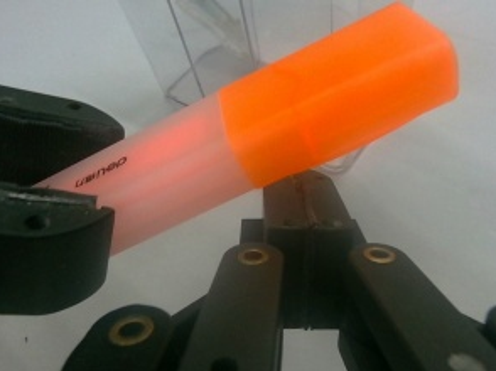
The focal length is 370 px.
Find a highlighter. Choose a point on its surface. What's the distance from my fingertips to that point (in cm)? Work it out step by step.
Where the fingertips would meet: pixel (296, 223), depth ≈ 11.2 cm
Highlighter: pixel (314, 105), depth ≈ 5.5 cm
Forward = object depth − fingertip depth = 5.5 − 11.2 = -5.7 cm
Right of the fingertips ≈ -0.2 cm
Down from the fingertips ≈ -2.1 cm
Straight-line distance = √(forward² + right² + down²) = √((-5.7)² + (-0.2)² + (-2.1)²) = 6.1 cm
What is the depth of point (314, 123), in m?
0.055
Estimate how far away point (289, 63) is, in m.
0.062
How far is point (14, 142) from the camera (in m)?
0.071
